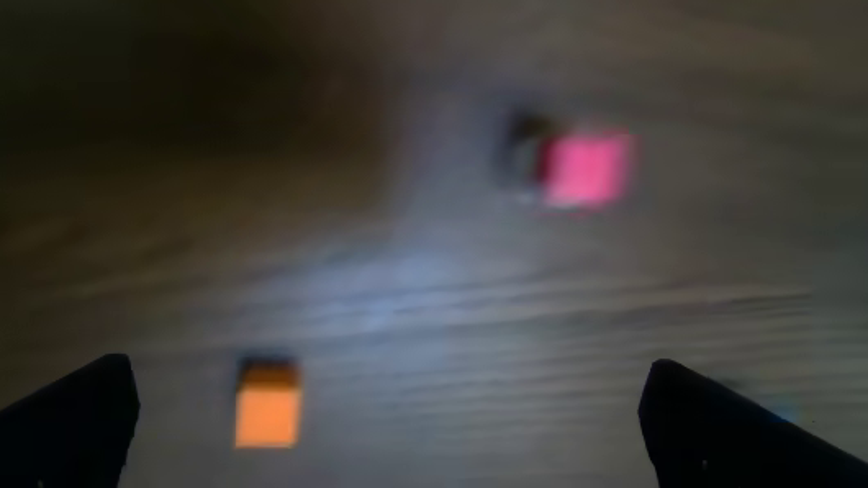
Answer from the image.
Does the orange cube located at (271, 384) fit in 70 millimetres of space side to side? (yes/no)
yes
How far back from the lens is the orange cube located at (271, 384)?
242 millimetres
